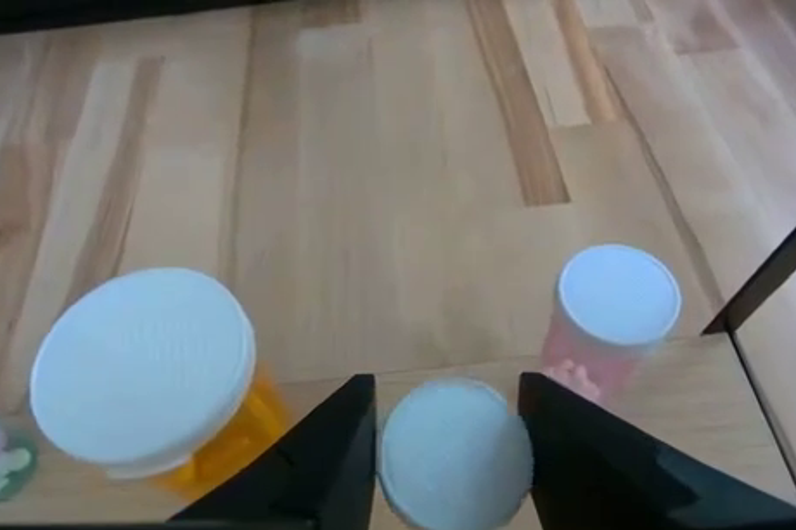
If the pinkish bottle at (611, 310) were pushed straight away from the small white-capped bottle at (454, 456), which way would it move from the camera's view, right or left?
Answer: right
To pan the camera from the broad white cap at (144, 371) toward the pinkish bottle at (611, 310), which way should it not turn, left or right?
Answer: left
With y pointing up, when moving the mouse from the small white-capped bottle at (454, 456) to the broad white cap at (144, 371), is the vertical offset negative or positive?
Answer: positive
